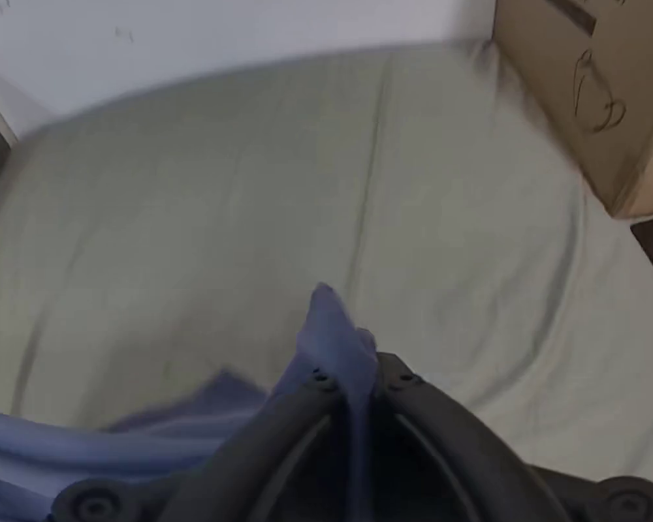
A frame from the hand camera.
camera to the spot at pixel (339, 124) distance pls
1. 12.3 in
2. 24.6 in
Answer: 2.
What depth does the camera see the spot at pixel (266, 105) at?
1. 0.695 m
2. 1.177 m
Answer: 1.
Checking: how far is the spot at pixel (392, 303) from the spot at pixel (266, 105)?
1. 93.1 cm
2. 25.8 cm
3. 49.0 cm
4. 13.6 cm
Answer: 3.
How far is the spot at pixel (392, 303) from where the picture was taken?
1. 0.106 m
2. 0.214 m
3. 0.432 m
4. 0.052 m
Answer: 3.
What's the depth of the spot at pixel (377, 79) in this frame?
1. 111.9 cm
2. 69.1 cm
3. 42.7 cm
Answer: 2.
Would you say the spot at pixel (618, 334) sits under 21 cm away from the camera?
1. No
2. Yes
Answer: 1.
